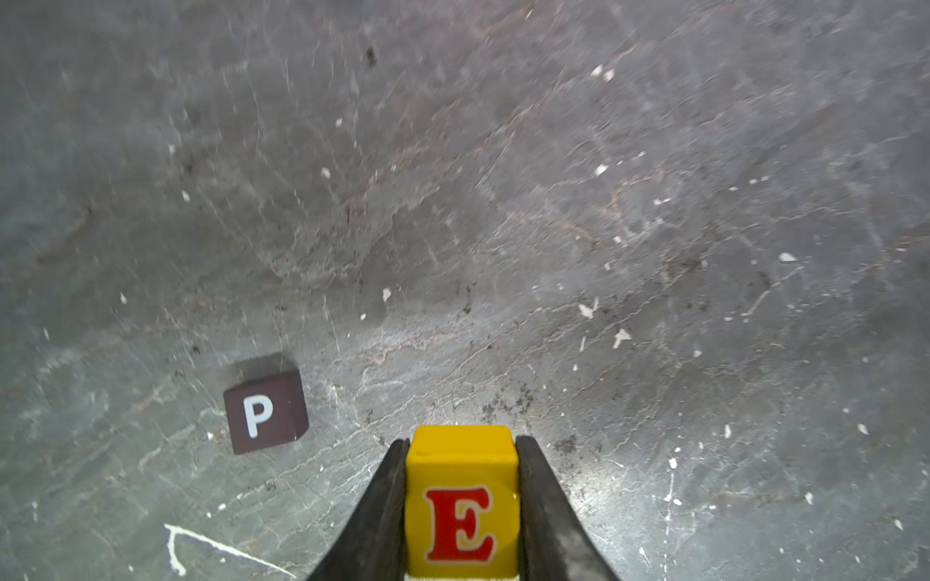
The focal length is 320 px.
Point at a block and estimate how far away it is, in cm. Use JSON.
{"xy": [463, 493], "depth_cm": 7.5}
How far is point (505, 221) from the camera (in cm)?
17.9
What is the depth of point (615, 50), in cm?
18.6
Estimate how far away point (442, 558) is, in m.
0.07
